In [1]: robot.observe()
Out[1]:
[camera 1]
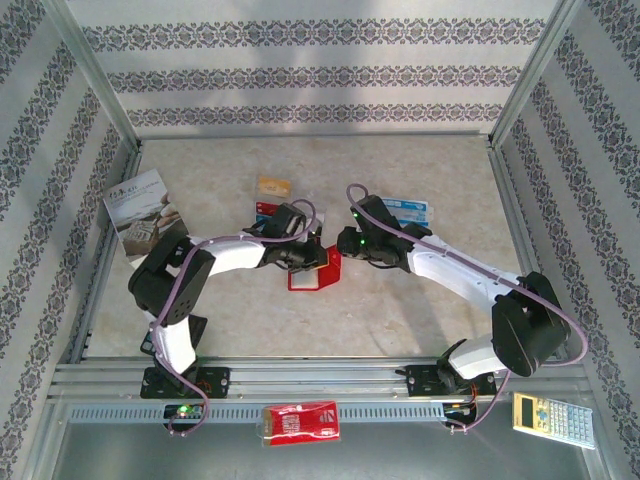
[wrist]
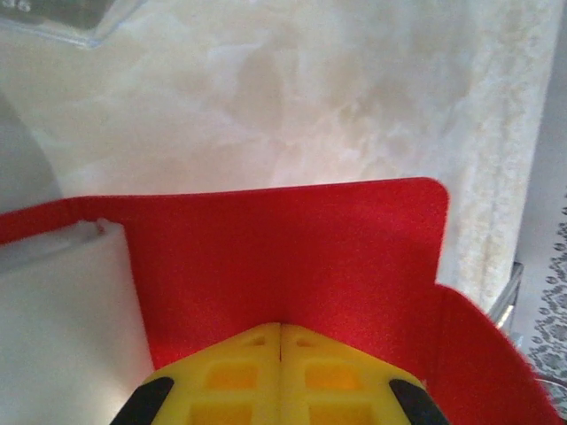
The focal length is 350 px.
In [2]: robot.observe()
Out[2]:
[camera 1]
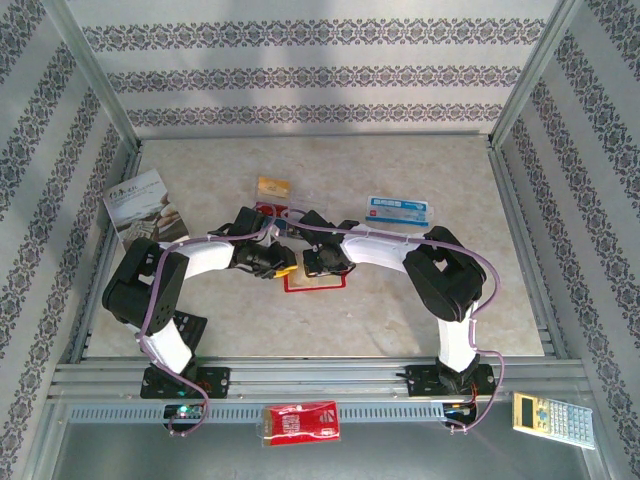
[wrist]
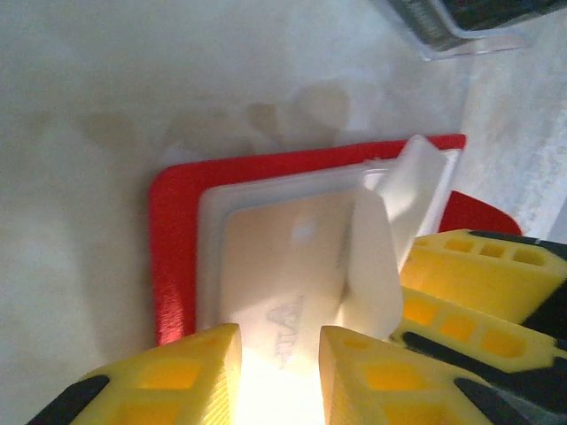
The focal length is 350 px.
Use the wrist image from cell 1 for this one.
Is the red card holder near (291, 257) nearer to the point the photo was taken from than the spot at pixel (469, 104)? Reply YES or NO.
YES
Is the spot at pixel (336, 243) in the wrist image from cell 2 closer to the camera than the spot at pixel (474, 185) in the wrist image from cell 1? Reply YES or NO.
YES
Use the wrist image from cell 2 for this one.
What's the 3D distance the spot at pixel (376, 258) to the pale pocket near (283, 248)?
3.4 centimeters
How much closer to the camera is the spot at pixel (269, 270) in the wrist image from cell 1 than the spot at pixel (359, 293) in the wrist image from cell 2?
3.6 centimeters
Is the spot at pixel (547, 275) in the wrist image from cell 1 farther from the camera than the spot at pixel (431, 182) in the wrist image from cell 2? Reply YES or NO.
YES
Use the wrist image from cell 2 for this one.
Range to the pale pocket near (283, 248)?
9.9 centimeters
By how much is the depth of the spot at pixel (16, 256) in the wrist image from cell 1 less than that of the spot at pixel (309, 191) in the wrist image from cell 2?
2.9 centimeters
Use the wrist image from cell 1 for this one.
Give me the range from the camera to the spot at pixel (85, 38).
7.6 centimeters
